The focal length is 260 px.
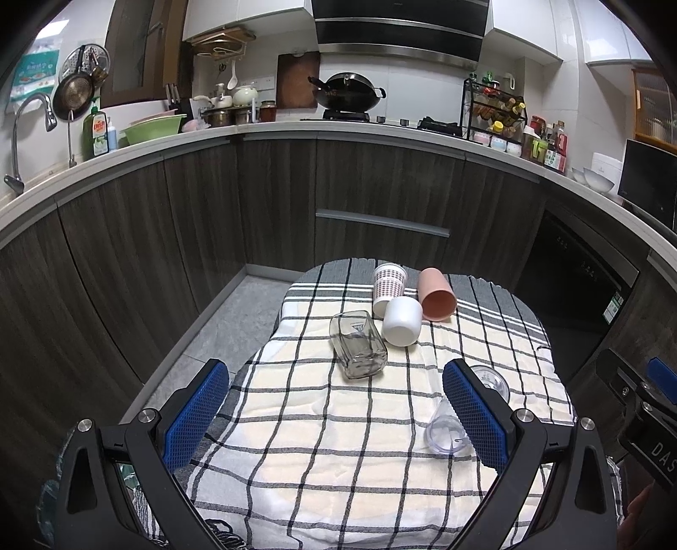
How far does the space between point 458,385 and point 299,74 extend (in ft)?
5.778

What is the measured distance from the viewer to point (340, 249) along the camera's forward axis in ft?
3.995

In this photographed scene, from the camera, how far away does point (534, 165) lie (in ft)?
2.448

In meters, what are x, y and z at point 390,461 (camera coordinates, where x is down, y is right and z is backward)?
(0.219, 0.070, -0.270)

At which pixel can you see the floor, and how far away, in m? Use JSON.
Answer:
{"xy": [220, 331], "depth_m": 1.100}

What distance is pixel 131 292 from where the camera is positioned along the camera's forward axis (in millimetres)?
628

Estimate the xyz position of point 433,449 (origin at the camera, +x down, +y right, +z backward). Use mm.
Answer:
(215, 129, -279)

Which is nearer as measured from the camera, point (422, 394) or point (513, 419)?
point (513, 419)

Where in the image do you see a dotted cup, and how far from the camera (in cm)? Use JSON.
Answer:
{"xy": [388, 285], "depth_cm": 49.0}

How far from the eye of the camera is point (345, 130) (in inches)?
34.78

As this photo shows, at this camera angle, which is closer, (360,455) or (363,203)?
(360,455)

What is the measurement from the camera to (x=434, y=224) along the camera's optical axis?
1.046 metres

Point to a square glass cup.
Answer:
(359, 349)

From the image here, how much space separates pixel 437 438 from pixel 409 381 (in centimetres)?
10.8

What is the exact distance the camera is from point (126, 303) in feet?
1.998

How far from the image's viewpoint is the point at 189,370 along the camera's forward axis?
2.950 ft

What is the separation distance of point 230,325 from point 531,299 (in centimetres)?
137.1

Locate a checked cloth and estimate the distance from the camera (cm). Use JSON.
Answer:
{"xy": [317, 424], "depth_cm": 31.4}

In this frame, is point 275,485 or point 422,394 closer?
point 275,485

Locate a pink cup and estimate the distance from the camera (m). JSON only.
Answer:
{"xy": [436, 299], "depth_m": 0.502}

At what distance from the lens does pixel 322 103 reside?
1.054 m

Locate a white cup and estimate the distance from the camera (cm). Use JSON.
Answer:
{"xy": [401, 320], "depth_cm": 41.1}
